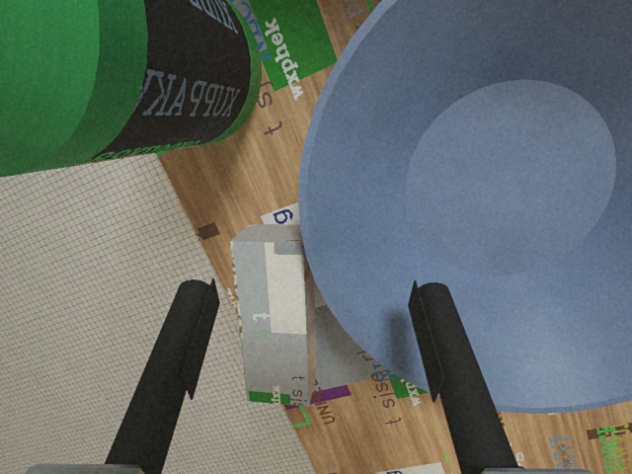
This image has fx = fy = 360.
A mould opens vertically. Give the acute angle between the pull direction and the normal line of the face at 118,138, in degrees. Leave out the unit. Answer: 89
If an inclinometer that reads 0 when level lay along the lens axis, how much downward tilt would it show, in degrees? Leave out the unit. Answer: 70
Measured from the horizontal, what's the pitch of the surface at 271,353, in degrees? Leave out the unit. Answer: 0
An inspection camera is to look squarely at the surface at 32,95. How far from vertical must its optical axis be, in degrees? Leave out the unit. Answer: 55
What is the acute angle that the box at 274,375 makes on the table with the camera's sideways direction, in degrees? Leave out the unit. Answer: 88
